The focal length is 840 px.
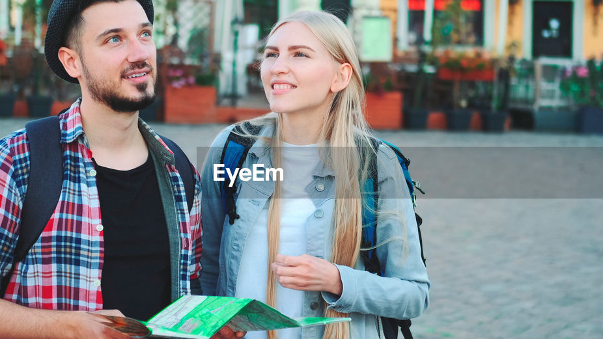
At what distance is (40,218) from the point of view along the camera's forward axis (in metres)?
1.84

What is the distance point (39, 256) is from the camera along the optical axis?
1861mm

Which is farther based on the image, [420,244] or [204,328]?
[420,244]

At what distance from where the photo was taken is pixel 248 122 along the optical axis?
2.38 m

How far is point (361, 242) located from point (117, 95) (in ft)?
2.30

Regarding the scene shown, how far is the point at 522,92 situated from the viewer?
17788 millimetres

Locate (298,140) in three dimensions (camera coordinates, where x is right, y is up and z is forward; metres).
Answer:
(-0.01, 0.08, 2.26)

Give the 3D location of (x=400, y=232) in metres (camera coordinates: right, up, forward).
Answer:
(0.25, -0.16, 2.09)

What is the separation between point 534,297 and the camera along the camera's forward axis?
566 cm

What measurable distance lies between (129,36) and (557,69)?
54.6 feet

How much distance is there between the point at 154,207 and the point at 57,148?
0.90ft

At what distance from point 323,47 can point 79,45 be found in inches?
23.9

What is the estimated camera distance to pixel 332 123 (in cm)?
225

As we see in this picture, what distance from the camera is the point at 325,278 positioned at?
1.95m

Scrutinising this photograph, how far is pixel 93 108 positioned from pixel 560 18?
20638mm

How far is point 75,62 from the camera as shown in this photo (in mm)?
2046

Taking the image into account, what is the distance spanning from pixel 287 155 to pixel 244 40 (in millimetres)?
15544

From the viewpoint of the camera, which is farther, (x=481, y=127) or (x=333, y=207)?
(x=481, y=127)

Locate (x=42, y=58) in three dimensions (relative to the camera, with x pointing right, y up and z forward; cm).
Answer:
(-467, 200, 1528)

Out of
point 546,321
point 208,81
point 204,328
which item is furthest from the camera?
point 208,81

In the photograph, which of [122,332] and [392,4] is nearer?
[122,332]

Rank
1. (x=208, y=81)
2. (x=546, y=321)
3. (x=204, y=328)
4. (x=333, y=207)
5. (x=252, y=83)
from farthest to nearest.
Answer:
1. (x=252, y=83)
2. (x=208, y=81)
3. (x=546, y=321)
4. (x=333, y=207)
5. (x=204, y=328)

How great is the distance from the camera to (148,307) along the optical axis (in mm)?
2028
